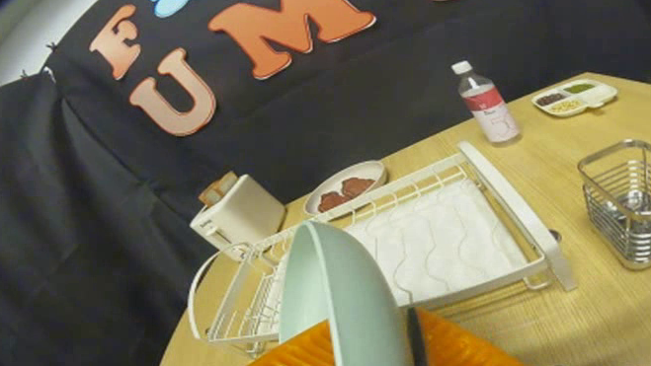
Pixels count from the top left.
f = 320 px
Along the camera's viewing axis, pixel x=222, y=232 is 62.2 cm out.
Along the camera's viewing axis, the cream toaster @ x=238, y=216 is 63.4 cm out.
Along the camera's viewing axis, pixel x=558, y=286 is 21.2 cm out.
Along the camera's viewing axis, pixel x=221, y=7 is 68.8 cm out.
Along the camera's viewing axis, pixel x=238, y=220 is 62.9 cm out.
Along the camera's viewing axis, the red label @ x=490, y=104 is 44.0 cm out.
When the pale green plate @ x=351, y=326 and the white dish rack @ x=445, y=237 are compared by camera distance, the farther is the white dish rack.
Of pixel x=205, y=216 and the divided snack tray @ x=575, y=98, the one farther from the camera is pixel x=205, y=216.
